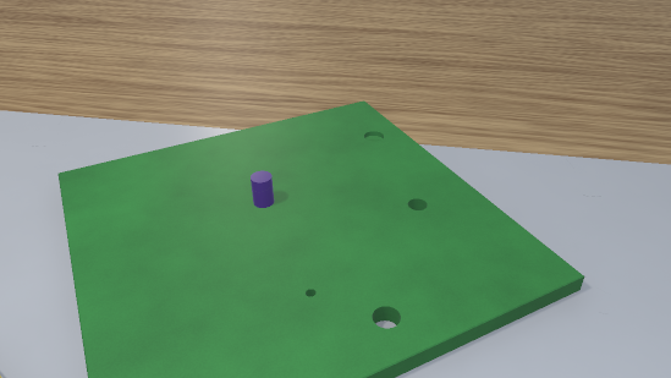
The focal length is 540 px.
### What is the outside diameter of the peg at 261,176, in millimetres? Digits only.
12

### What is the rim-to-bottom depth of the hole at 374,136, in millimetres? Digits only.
3

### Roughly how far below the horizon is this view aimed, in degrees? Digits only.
35

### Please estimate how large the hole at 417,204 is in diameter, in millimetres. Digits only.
11

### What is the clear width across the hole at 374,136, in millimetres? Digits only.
14

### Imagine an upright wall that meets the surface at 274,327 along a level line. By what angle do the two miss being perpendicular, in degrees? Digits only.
0

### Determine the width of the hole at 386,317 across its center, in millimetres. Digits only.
13

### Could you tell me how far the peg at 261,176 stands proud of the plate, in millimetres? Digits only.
17

